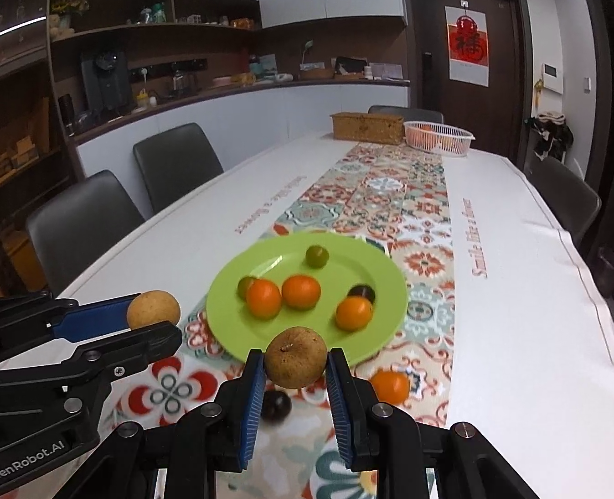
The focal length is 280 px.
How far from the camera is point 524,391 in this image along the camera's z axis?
0.184 metres

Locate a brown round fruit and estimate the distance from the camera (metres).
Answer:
(295,356), 0.103 metres

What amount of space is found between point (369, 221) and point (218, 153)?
1.184 metres

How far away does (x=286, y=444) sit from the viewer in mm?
179

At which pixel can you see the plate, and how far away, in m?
(227,314), 0.284 m

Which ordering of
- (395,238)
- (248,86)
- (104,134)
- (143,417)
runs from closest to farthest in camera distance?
(143,417) < (395,238) < (104,134) < (248,86)

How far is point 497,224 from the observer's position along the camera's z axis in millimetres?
445

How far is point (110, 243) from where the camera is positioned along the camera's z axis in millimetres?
741

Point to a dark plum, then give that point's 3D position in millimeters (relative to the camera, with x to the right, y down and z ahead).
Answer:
(275, 405), at (-24, 119, 190)

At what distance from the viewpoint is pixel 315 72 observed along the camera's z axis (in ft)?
6.046

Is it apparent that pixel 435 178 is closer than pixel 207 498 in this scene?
No

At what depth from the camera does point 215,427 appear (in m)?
0.065

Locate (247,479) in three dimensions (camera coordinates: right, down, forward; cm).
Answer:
(-4.3, 16.9, 15.4)

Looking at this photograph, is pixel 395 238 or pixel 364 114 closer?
pixel 395 238

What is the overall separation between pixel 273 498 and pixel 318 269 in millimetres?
263

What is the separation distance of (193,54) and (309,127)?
1.035 meters

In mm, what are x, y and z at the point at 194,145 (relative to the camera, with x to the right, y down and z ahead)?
(-487, -474, 1118)

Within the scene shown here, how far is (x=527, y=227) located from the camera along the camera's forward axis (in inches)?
17.14

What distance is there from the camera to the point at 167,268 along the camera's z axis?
1.287 ft

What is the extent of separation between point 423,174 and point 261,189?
401 millimetres

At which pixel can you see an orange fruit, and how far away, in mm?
(390, 385), 192 mm
